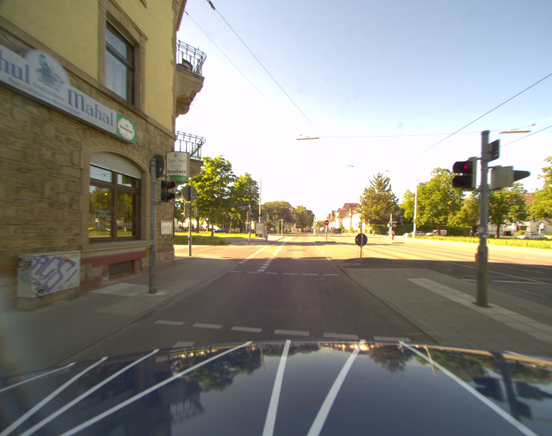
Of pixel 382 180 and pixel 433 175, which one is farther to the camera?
pixel 382 180

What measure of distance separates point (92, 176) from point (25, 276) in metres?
3.06

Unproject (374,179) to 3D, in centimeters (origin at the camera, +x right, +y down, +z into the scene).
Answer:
(2759, -1062, 5990)

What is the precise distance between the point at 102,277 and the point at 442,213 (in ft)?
154

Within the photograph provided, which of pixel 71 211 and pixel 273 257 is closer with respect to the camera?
pixel 71 211

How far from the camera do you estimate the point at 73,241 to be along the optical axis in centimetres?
526

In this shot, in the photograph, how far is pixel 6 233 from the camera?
13.8 feet

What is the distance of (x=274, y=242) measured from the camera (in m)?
24.8

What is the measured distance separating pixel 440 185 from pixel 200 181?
42.7 metres

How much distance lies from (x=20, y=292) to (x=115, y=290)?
202 cm

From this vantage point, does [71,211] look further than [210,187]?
No

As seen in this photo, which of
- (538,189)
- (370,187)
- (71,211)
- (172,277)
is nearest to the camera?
(71,211)

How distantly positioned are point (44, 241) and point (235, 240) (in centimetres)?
2117

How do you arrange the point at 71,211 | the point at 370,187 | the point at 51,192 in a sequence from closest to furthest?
1. the point at 51,192
2. the point at 71,211
3. the point at 370,187

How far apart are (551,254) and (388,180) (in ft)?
157

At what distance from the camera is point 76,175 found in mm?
5346

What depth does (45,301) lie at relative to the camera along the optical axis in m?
4.36

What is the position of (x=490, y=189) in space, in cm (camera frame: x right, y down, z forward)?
(395, -52, 383)

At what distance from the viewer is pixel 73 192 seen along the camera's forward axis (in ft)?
17.5

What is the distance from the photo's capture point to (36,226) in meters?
4.64

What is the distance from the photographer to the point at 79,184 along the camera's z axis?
215 inches

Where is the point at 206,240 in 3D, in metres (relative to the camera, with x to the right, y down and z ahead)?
(-7.31, 2.47, 23.98)

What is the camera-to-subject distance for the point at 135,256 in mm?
6923
